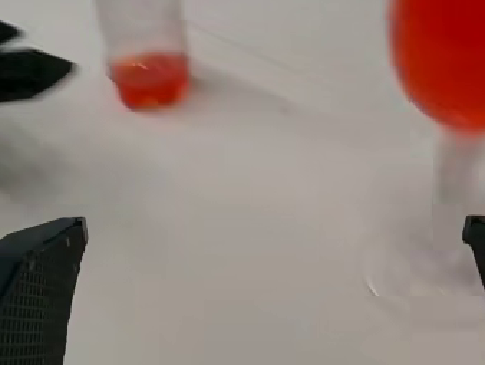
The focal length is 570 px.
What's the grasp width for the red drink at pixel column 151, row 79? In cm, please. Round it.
~5 centimetres

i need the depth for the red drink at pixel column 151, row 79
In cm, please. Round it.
~38 centimetres

